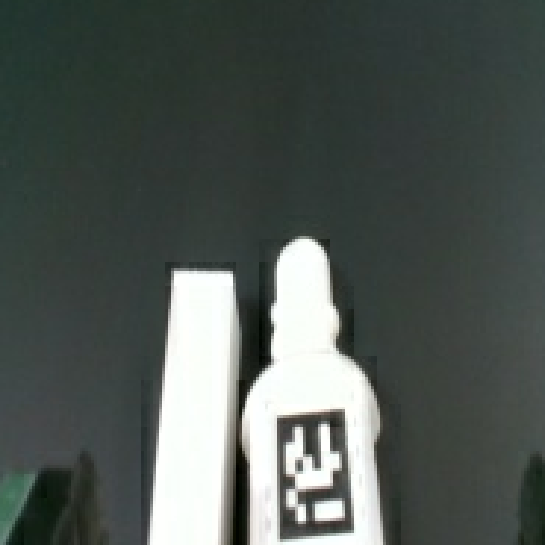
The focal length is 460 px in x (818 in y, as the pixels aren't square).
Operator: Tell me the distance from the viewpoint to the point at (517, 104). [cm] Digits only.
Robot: 20.8
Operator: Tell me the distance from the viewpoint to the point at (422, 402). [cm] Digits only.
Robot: 17.6
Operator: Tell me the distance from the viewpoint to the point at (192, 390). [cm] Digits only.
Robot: 14.9
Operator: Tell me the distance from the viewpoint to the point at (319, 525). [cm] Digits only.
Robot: 12.5
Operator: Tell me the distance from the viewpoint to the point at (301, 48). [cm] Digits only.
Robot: 22.1
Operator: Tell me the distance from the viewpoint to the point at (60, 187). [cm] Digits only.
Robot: 20.6
